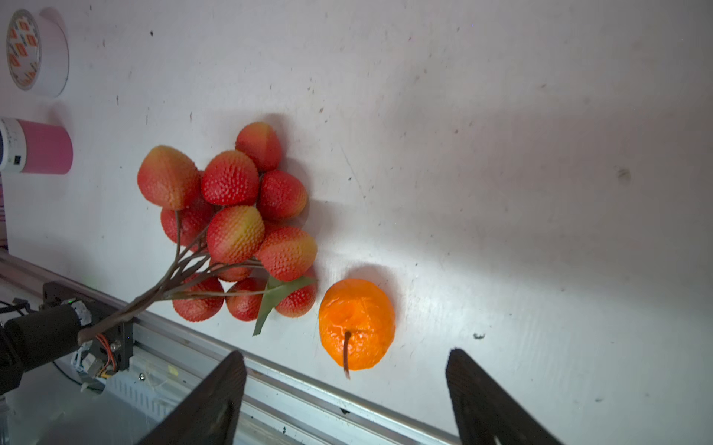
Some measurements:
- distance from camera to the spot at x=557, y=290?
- Looks like 15.6 cm.
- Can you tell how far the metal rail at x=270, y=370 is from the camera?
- Maybe 24.4 cm.
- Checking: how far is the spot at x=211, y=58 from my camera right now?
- 23.8 cm, roughly.
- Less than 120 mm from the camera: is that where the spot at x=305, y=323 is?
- no
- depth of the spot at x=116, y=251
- Its depth is about 32.3 cm.
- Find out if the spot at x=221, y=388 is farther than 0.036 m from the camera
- yes
